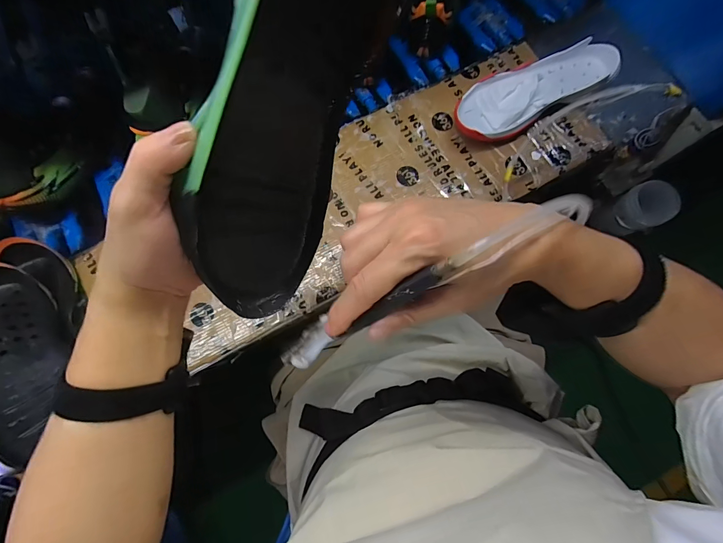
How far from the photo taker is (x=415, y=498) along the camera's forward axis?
242 mm

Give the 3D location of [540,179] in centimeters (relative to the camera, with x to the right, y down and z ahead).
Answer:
(26.1, -13.5, 51.3)

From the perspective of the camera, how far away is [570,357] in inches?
16.47

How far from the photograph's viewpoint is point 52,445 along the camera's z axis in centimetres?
23.0

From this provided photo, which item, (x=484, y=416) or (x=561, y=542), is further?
(x=484, y=416)

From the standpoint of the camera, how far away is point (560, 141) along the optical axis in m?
0.523

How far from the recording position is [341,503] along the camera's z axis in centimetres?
27.9

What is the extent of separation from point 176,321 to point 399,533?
214 mm

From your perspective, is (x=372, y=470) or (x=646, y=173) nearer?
(x=372, y=470)

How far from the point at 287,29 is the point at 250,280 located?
168 mm

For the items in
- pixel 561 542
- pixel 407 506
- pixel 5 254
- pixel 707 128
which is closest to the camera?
pixel 561 542

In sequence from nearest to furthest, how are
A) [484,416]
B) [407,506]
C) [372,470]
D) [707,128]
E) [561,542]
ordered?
[561,542] → [407,506] → [372,470] → [484,416] → [707,128]

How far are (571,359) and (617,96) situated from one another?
1.016 ft

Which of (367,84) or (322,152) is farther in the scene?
(367,84)

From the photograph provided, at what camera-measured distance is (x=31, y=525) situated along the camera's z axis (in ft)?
0.719

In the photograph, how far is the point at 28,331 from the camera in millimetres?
406

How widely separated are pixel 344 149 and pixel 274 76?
33.0cm

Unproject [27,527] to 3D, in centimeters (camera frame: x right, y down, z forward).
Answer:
(-21.0, 16.1, 22.0)

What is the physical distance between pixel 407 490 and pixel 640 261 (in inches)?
8.83

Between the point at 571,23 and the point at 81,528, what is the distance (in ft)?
2.820

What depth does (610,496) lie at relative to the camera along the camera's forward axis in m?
0.207

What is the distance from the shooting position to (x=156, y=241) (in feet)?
0.697

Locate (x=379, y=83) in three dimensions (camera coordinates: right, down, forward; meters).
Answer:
(0.030, -0.316, 0.587)
